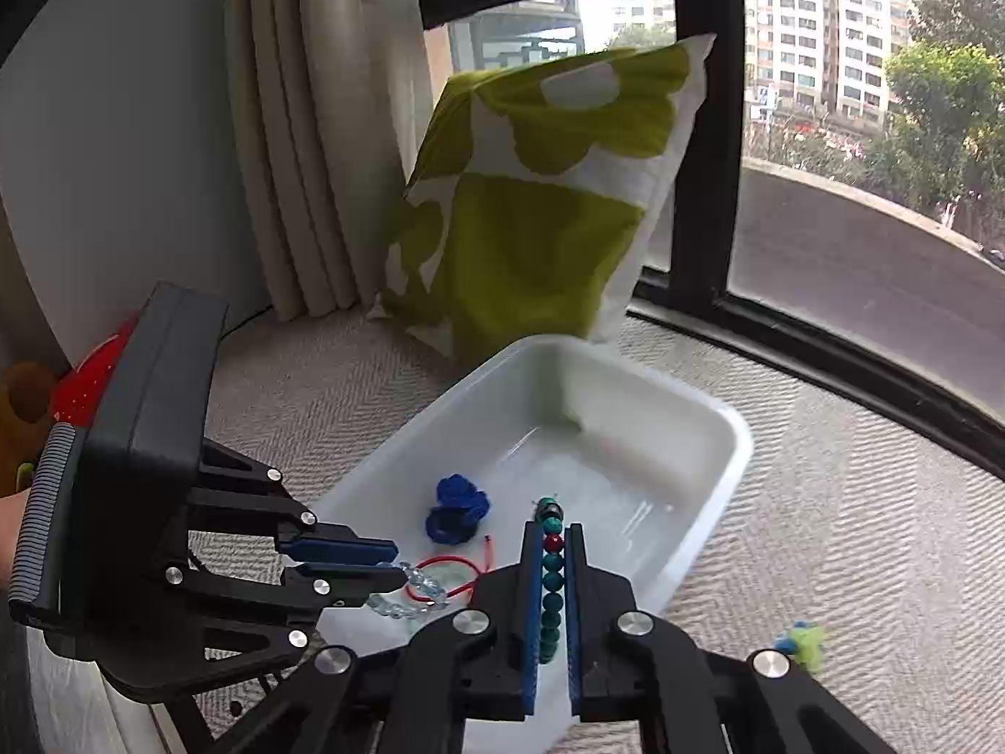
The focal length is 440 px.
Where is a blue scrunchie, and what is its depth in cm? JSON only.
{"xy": [451, 523], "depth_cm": 30.4}
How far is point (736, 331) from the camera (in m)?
0.48
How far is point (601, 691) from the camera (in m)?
0.06
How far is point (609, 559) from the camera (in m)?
0.30
